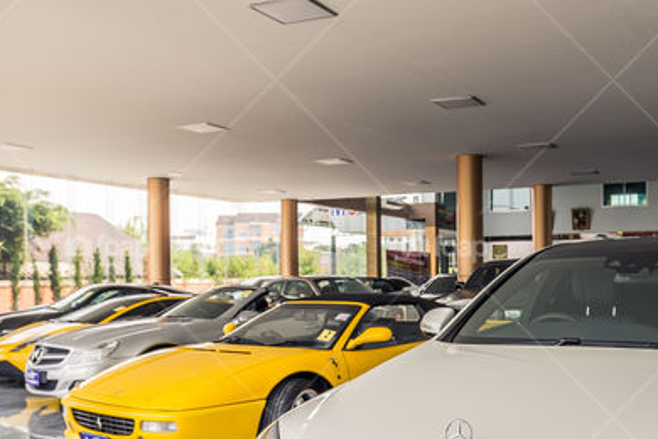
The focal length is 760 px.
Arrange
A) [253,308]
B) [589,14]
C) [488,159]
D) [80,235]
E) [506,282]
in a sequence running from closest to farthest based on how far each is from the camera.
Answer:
[506,282]
[589,14]
[253,308]
[488,159]
[80,235]

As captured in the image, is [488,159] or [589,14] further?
[488,159]

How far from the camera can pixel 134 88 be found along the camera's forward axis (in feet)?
32.4

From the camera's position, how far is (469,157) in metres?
14.6

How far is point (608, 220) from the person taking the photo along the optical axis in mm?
25996

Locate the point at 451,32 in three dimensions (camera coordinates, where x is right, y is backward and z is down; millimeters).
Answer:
(1192, -7321, -1749)

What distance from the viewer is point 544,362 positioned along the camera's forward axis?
235 cm

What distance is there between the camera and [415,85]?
30.8 ft

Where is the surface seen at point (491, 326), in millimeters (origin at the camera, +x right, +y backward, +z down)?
(651, -2938, 427)

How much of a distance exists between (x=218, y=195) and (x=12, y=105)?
11204mm

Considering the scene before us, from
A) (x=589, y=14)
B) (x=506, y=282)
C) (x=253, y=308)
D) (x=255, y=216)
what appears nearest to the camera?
(x=506, y=282)

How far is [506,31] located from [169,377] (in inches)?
179

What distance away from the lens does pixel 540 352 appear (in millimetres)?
2505

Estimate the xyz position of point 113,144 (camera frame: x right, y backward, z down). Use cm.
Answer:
(-368, -1400, -126)

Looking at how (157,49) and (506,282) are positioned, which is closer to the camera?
(506,282)

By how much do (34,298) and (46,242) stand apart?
1.87 metres

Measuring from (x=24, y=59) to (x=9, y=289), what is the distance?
7543mm

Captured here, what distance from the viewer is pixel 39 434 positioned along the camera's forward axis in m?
6.06

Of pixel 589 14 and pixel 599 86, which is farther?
pixel 599 86

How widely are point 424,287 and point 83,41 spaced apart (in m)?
7.22

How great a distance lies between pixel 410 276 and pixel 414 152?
45.2ft

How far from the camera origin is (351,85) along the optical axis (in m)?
9.48

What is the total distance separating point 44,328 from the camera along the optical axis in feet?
28.6
